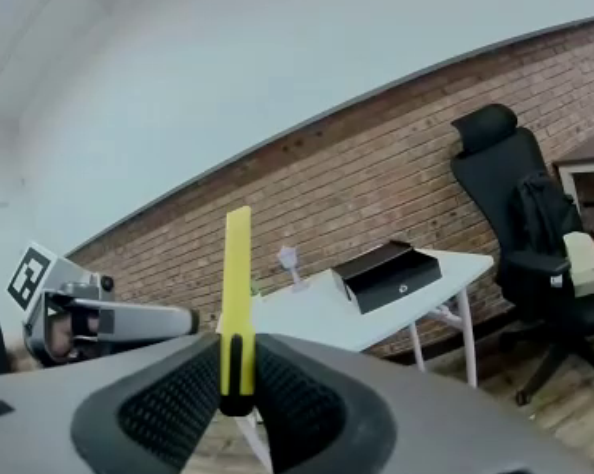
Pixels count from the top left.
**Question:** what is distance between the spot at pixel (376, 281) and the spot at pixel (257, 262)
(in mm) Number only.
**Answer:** 732

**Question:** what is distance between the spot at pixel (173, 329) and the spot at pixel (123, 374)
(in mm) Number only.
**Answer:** 112

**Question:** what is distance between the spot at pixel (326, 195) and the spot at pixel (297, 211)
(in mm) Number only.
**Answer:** 165

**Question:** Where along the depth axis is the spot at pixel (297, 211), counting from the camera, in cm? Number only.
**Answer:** 123.5

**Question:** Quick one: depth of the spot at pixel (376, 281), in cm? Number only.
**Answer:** 72.2

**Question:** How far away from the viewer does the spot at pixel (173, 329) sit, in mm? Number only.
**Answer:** 162

